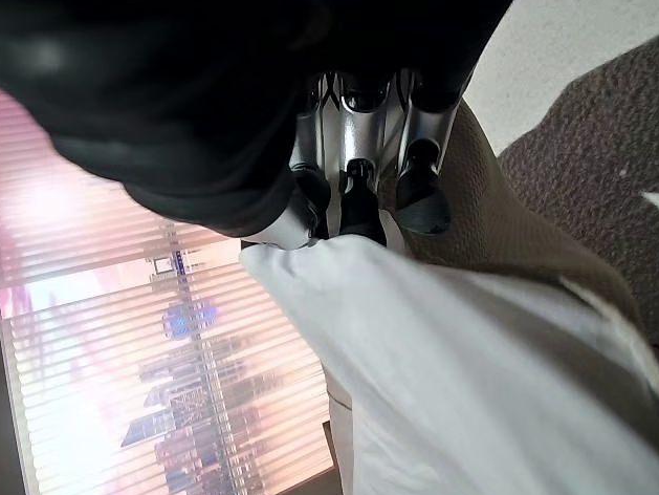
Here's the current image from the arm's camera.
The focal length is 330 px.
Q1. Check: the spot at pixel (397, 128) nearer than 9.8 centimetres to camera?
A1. nope

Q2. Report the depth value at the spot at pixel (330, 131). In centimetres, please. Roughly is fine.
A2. roughly 13 centimetres

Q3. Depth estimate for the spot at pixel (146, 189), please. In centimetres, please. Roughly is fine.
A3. roughly 7 centimetres

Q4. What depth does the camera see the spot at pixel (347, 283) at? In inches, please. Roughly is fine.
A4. roughly 5 inches

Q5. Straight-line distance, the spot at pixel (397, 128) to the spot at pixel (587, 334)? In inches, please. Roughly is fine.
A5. roughly 4 inches

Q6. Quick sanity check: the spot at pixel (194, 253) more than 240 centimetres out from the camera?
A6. nope

